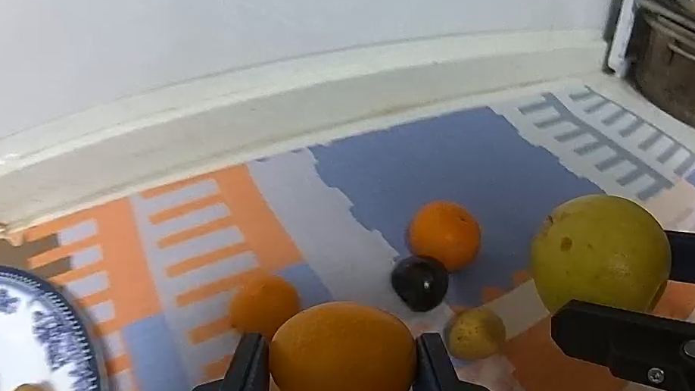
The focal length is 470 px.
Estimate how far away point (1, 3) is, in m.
0.208
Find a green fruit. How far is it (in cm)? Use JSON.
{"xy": [599, 250], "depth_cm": 12.7}
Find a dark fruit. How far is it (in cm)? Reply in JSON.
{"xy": [419, 278], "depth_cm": 22.9}
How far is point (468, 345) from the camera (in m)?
0.207
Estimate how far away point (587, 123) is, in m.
0.422
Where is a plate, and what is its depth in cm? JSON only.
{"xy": [2, 322], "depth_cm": 21.0}
